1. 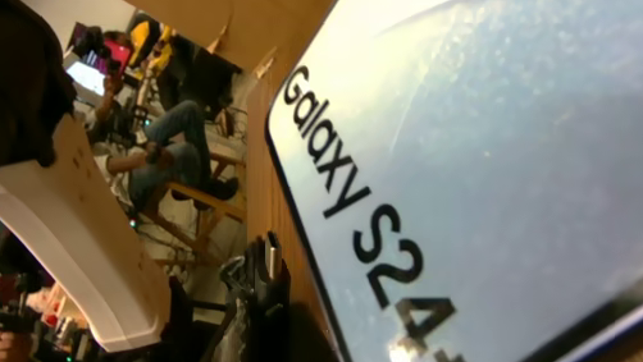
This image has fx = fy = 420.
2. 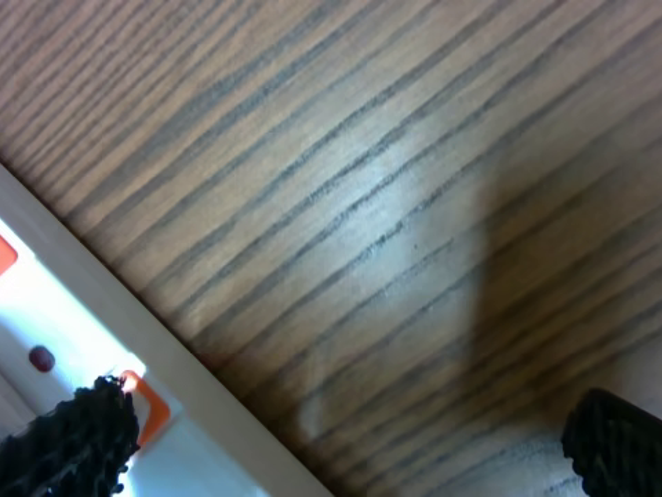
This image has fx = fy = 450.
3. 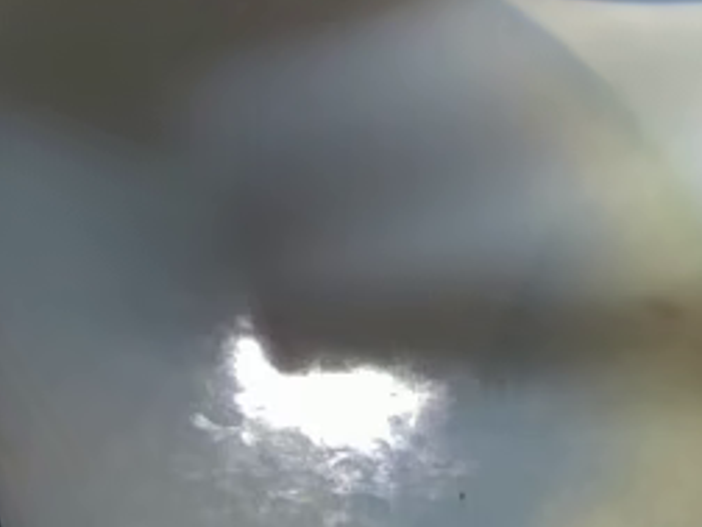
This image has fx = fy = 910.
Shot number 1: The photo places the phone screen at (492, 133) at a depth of 4.7 cm.
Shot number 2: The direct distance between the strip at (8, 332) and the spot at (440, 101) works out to 11.6 cm.
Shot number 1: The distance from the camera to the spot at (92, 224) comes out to 26.1 cm.
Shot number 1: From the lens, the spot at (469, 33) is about 5.4 cm away.
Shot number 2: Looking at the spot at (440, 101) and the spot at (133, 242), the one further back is the spot at (133, 242).
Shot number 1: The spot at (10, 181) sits 21.3 cm from the camera.
